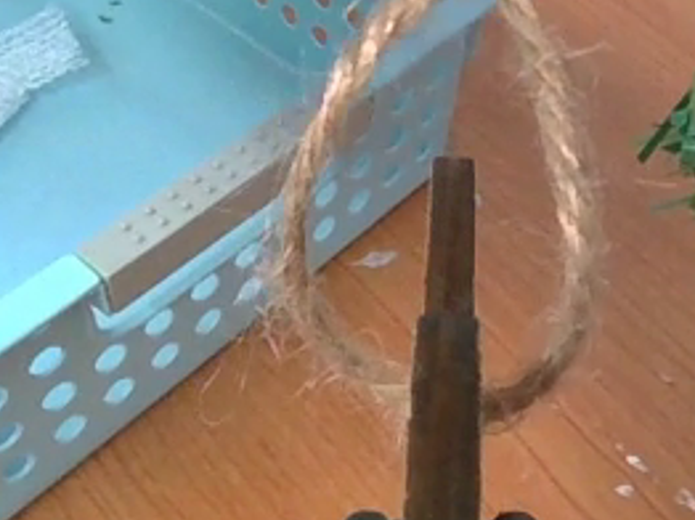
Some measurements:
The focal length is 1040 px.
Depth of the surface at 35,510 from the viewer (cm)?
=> 27.0 centimeters.
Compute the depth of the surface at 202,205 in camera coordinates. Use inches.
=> 8.8 inches.
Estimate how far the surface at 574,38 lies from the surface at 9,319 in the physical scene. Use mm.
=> 256 millimeters.
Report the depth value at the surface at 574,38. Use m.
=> 0.388 meters.
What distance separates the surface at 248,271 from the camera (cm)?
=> 27.8 centimeters.
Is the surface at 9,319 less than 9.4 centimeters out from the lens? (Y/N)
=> N.
